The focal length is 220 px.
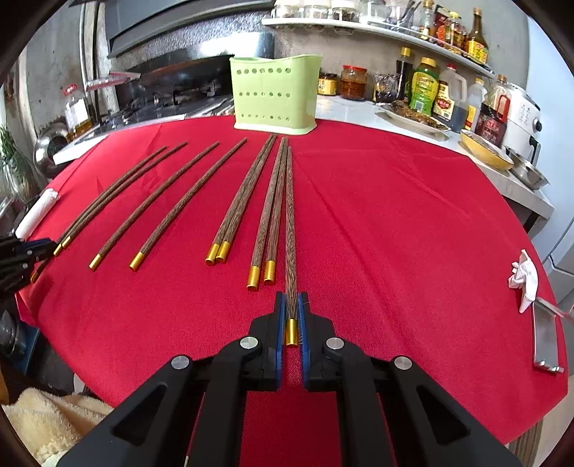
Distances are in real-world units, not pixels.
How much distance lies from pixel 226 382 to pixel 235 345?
1.9 cm

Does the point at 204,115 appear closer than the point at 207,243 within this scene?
No

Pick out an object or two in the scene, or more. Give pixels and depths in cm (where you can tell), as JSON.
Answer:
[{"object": "pale green perforated holder", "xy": [274, 93], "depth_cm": 28.4}, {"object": "crumpled tissue", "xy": [523, 276]}, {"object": "yellow dish", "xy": [484, 150]}]

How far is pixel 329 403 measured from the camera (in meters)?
0.09

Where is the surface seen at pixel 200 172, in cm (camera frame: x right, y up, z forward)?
(-10.7, 8.9, 24.2)

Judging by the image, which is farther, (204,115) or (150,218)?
(204,115)

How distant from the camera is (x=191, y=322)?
123mm

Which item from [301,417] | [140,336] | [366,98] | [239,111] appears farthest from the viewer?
[366,98]

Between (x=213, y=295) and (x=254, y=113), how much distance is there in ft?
1.04

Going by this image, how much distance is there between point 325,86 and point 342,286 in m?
0.76

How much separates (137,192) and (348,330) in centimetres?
27.0

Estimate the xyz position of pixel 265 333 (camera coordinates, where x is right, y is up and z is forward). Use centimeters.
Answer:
(-1.0, -3.4, 8.2)

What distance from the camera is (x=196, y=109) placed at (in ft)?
1.61

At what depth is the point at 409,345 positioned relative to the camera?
0.11 metres

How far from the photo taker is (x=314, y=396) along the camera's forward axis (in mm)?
96

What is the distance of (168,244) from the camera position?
6.45 inches

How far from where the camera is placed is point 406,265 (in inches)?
6.08

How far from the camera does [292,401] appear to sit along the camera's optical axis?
9.4cm
